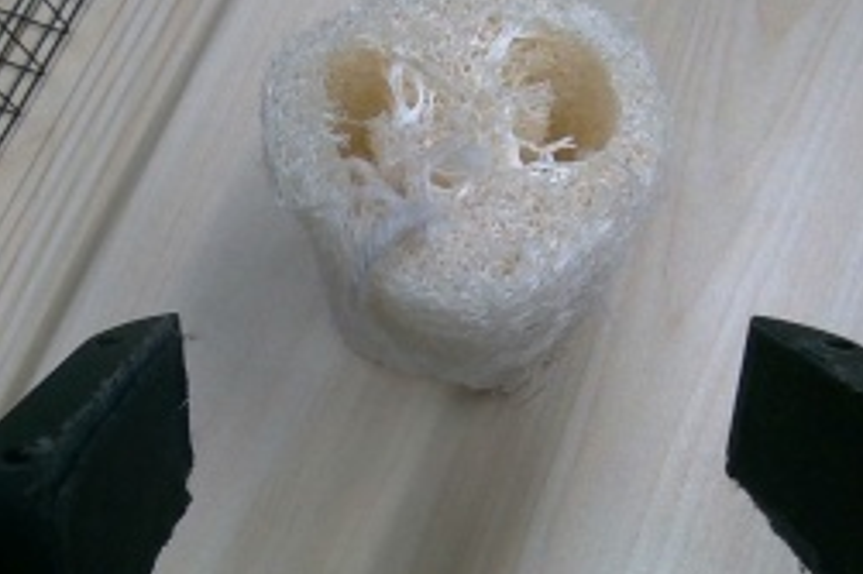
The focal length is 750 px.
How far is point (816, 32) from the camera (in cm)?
19.8
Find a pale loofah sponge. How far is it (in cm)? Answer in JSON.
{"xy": [462, 101], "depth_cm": 11.2}
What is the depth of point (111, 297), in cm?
18.7
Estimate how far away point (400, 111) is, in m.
0.11
